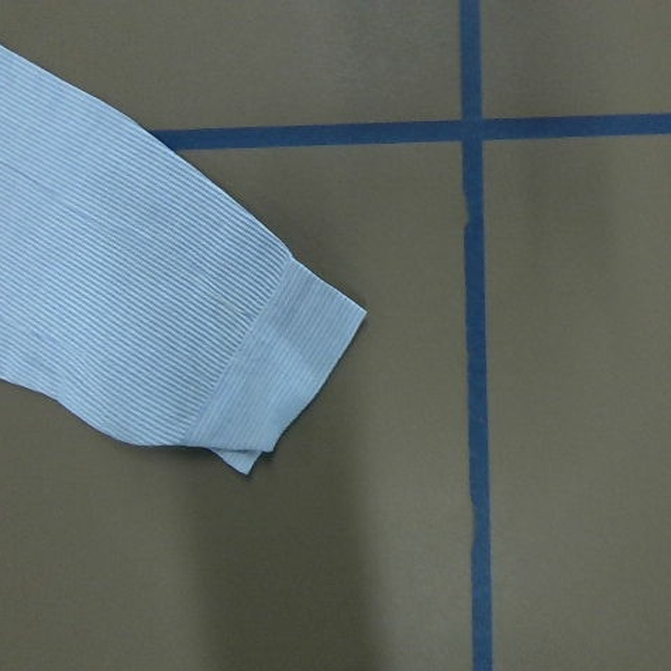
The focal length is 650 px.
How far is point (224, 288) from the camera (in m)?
0.32
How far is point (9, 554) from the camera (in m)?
0.33
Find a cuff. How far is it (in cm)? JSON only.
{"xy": [285, 358], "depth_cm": 31.9}
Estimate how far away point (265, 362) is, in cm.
31.7
